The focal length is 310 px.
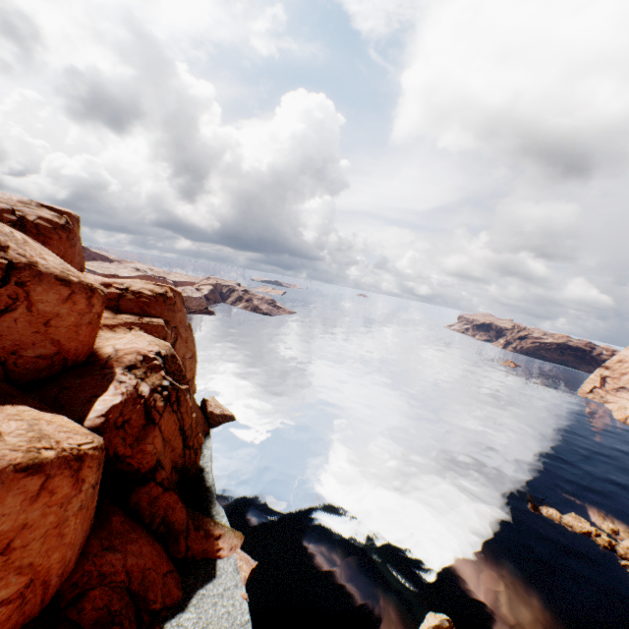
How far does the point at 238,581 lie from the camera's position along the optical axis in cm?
2659

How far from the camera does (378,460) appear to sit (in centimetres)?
4819

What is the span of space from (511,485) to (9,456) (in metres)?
59.0

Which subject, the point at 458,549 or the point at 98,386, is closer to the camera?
the point at 98,386

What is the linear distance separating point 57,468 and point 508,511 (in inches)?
1979

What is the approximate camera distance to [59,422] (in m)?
20.6

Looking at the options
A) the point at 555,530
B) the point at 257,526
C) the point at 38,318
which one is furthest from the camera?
the point at 555,530

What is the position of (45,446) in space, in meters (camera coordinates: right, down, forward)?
(-15.50, 7.62, 18.14)

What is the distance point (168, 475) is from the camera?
101 ft

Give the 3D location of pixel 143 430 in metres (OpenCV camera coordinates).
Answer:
(-14.77, 10.09, 27.23)

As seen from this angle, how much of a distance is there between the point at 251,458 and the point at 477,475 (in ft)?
115

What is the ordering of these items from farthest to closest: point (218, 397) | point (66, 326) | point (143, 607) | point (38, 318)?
point (218, 397) → point (66, 326) → point (38, 318) → point (143, 607)

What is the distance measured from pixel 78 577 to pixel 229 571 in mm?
12147

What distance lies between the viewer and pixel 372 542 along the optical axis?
33219mm

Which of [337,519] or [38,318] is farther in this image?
[337,519]

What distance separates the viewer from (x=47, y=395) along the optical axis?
24922 millimetres

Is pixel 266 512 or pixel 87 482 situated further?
pixel 266 512

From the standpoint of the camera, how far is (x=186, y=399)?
34219mm

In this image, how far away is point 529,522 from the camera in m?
40.6

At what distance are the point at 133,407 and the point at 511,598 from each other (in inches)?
1543

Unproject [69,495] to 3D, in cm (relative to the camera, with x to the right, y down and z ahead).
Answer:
(-1450, 1072, 1859)

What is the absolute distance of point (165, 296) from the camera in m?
50.5

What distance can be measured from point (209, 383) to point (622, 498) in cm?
7320
